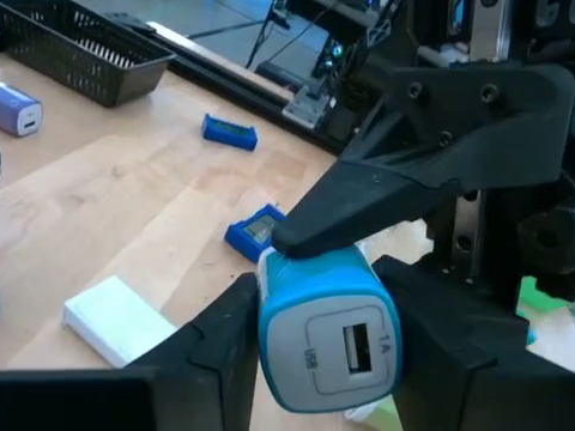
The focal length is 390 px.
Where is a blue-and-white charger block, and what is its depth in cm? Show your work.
Pixel: (326, 326)
Edges: (258, 331), (400, 327)
Size in the image = √((400 - 258)² + (331 - 327)²) = 142 px
True size ≈ 2.8 cm
Distance = focal length · true size / size in the image = 390 · 2.8 / 142 = 7.7 cm
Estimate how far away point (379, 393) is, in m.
0.079
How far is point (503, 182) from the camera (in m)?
0.100
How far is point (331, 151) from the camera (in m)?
0.546
